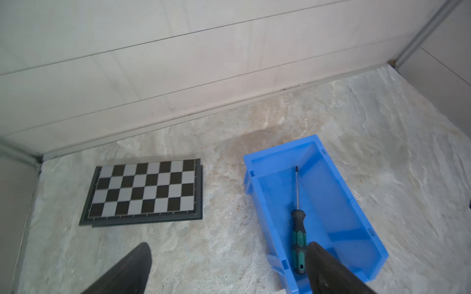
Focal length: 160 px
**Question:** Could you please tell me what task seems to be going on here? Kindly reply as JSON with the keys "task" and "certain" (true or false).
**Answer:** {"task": "possibly picking up or putting down a screwdriver in a blue bin", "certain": false}

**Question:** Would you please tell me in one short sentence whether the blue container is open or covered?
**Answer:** The blue container is open at the top.

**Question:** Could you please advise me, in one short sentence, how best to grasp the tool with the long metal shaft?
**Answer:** Grip it around its thick dark green and black handle rather than by the thin metal shaft.

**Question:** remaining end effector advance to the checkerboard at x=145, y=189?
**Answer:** Approx. 22.6 centimeters

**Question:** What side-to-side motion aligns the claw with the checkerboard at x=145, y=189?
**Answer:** 18.1 centimeters left

